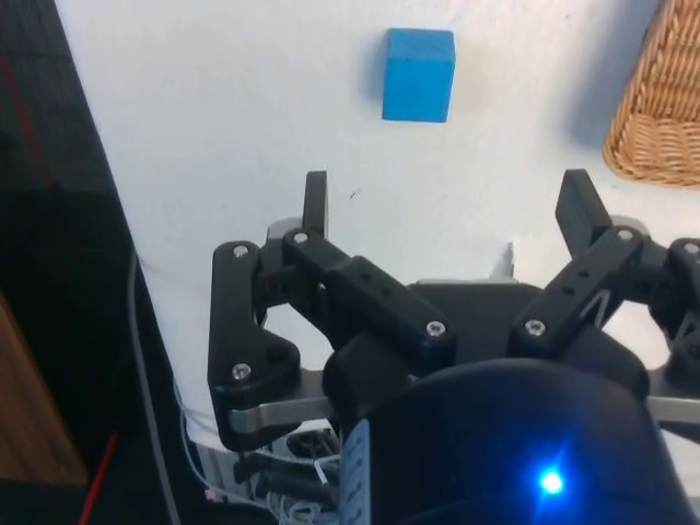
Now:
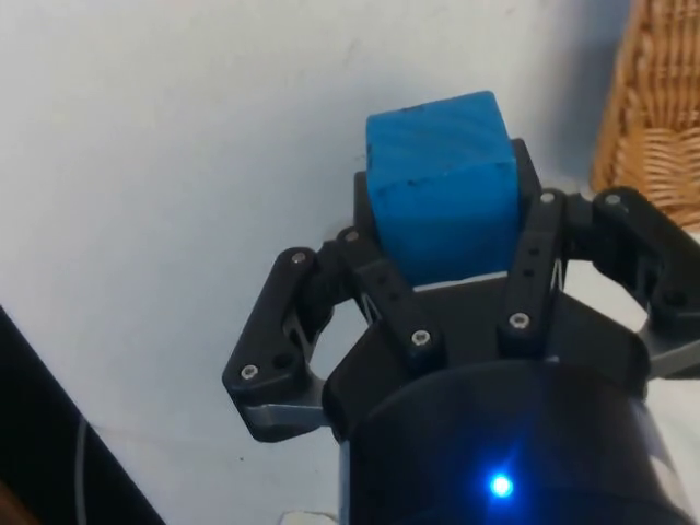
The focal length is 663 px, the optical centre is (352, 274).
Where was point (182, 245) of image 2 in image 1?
[281, 143]
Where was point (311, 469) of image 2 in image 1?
[317, 345]
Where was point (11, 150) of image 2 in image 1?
[174, 43]
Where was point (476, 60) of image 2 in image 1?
[540, 45]
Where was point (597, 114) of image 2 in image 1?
[608, 98]
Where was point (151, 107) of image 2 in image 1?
[298, 32]
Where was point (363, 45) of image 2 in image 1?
[467, 18]
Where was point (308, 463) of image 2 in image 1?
[317, 339]
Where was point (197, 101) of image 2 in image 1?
[334, 34]
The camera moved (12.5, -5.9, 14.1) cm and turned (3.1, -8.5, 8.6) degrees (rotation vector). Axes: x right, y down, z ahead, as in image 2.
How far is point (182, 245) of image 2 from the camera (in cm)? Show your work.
In image 1: (281, 143)
Lens distortion: small
Without the rotation = (281, 143) rotated by (-3.1, 8.5, -8.6) degrees = (364, 185)
Disparity in x = 364 - 182 = 182 px
Pixels from centre = 364 - 352 = 12 px
Depth = (focal length · move right - pixels from centre · move ahead) / disparity = (663 · 12.5 - 12 · 14.1) / 182 = (8287.5 - 169.2) / 182 = 8118.3 / 182 = 44.6 cm
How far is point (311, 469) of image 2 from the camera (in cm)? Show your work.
In image 1: (317, 345)
Lens distortion: small
Without the rotation = (317, 345) rotated by (-3.1, 8.5, -8.6) degrees = (429, 379)
Disparity in x = 429 - 311 = 118 px
Pixels from centre = 429 - 352 = 77 px
Depth = (focal length · move right - pixels from centre · move ahead) / disparity = (663 · 12.5 - 77 · 14.1) / 118 = (8287.5 - 1085.7) / 118 = 7201.8 / 118 = 61.0 cm
